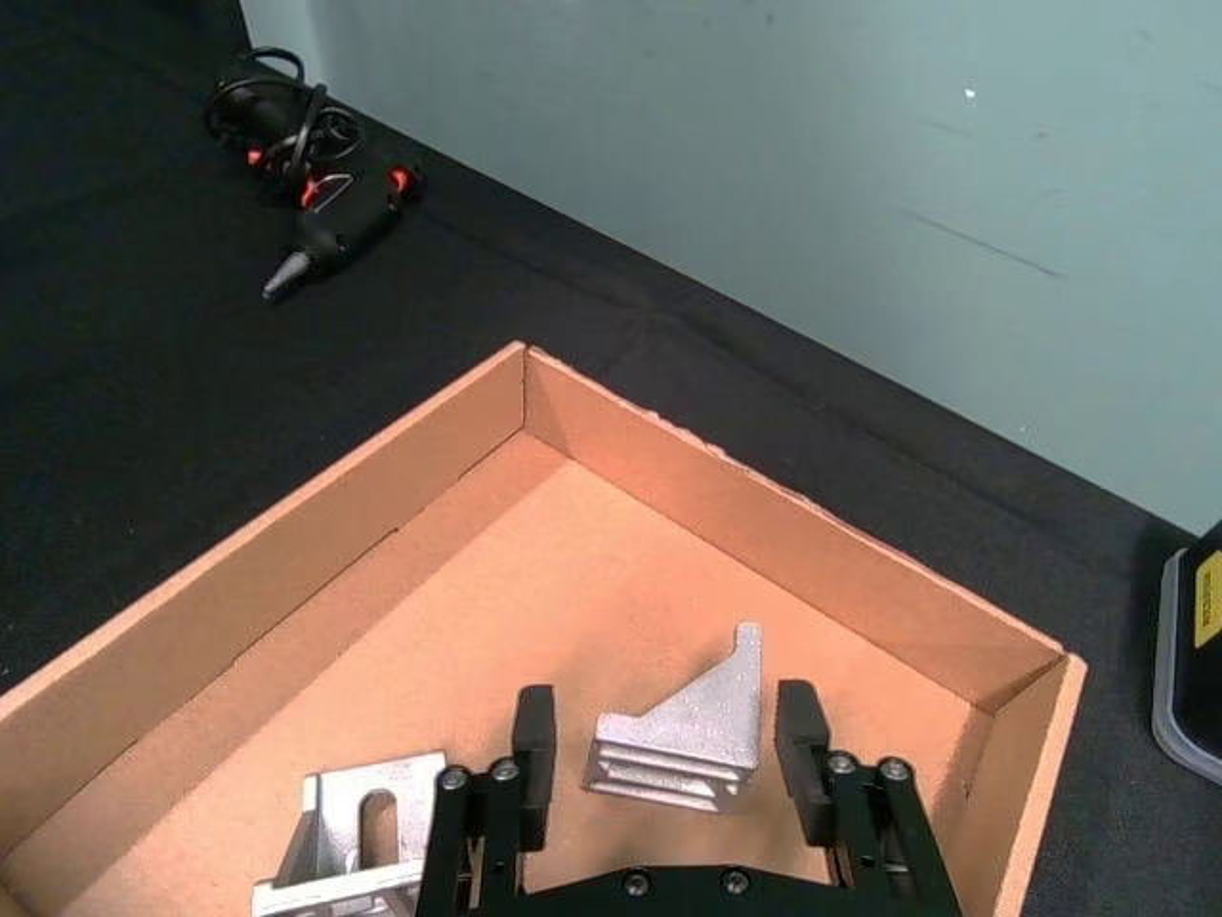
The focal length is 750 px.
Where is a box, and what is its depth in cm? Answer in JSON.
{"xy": [531, 530], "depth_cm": 25.8}
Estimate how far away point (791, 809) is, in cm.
20.3
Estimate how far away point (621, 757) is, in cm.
17.8
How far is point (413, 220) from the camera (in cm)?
38.2
